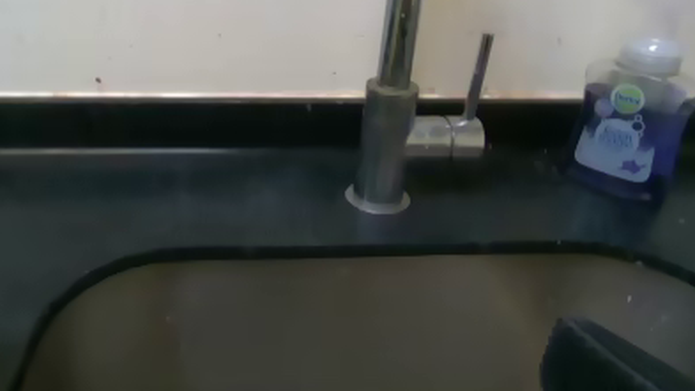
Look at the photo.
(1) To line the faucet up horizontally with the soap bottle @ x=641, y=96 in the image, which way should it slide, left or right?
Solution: right
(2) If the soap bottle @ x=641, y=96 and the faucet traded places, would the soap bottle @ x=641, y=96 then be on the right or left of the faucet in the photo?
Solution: left
